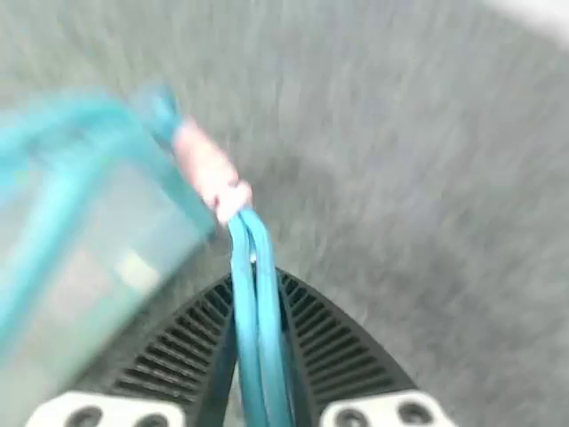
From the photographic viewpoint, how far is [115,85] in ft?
0.80

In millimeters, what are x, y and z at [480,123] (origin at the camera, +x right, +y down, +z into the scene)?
(121, -58, 259)

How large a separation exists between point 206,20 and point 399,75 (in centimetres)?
13.0

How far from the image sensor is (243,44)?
25.7 cm

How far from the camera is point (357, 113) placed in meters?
0.25

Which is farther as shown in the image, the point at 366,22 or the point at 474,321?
the point at 366,22

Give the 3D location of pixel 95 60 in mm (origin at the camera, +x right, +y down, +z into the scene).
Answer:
(-119, -93, 244)

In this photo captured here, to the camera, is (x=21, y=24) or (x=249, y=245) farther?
(x=21, y=24)

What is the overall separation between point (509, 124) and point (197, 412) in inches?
10.20

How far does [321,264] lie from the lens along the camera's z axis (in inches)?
8.91

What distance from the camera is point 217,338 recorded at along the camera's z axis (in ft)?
0.34

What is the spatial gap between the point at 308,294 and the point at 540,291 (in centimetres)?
18.2

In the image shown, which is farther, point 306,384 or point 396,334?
point 396,334

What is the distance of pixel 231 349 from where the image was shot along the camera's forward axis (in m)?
0.11

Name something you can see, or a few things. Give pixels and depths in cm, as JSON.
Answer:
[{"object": "thin teal strap", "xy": [249, 240], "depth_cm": 12.7}]

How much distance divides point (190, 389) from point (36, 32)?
25.4 centimetres

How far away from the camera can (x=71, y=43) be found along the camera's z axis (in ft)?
0.80

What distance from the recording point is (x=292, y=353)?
0.323ft
